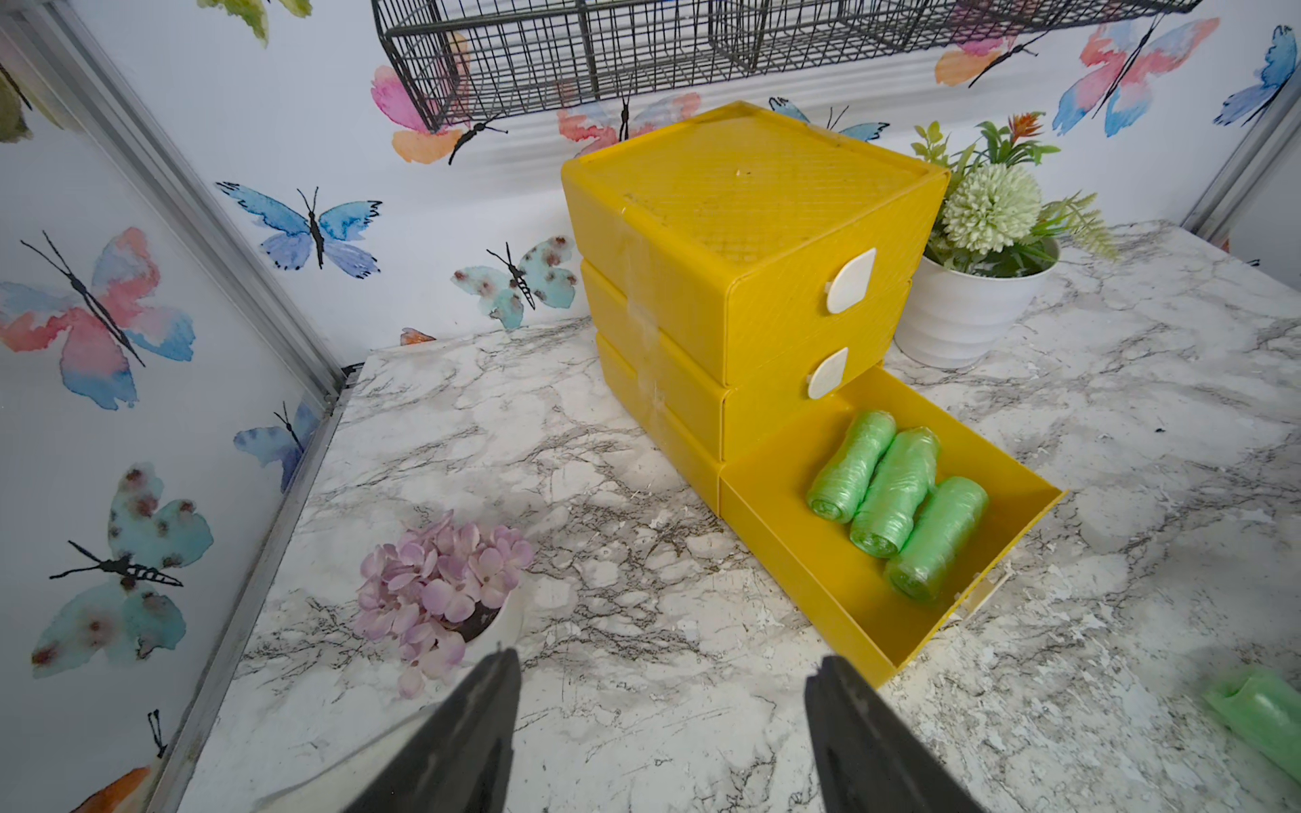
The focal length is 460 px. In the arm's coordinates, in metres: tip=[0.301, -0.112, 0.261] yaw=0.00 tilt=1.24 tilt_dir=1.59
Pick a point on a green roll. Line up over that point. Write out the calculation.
Green roll: at (842, 481)
Spot straight below the gripper: (681, 810)
Error right in the picture ≈ 0.137 m
Error up in the picture ≈ 0.189 m
Picture right, in the arm's axes = (cos(yaw), sin(yaw)) = (cos(0.00), sin(0.00)) = (1.000, 0.000)
Picture up, in the arm's axes = (-sin(yaw), cos(yaw)) = (0.000, 1.000)
Move = error right * picture right + error up * picture up = 0.137 * (1.000, 0.000) + 0.189 * (0.000, 1.000) = (0.137, 0.189) m
New position = tip + move = (0.301, -0.112) + (0.137, 0.189) = (0.438, 0.077) m
Distance to move = sqrt(0.137^2 + 0.189^2) = 0.233 m
Already lined up (within 0.02 m)? 0.233 >= 0.02, so no
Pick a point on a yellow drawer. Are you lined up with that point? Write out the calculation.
Yellow drawer: at (725, 213)
Spot straight below the gripper: (681, 810)
Error right in the picture ≈ 0.040 m
Error up in the picture ≈ 0.245 m
Picture right, in the arm's axes = (cos(yaw), sin(yaw)) = (cos(0.00), sin(0.00)) = (1.000, 0.000)
Picture up, in the arm's axes = (-sin(yaw), cos(yaw)) = (0.000, 1.000)
Move = error right * picture right + error up * picture up = 0.040 * (1.000, 0.000) + 0.245 * (0.000, 1.000) = (0.040, 0.245) m
New position = tip + move = (0.301, -0.112) + (0.040, 0.245) = (0.341, 0.133) m
Distance to move = sqrt(0.040^2 + 0.245^2) = 0.248 m
Lined up (within 0.02 m)? 0.248 >= 0.02, so no
